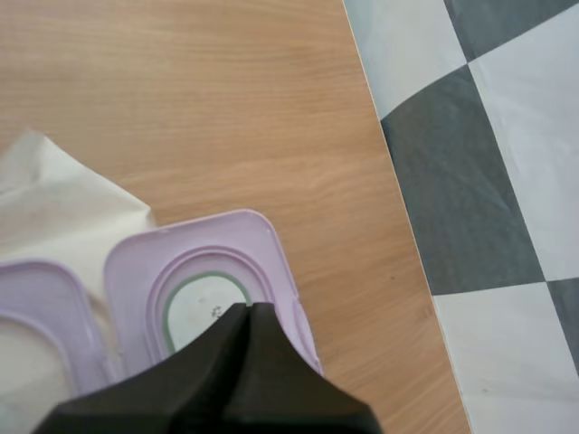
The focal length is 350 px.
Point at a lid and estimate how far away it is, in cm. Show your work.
Location: (175, 276)
Edges: (116, 327), (295, 287)
Span in pixels = √((295 - 116)² + (327 - 287)²) = 183 px
Actual span ≈ 6.7 cm
Depth = focal length × actual span / span in pixels = 350 × 6.7 / 183 = 12.8 cm
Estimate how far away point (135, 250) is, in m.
0.118
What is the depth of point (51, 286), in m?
0.102
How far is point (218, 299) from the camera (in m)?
0.129
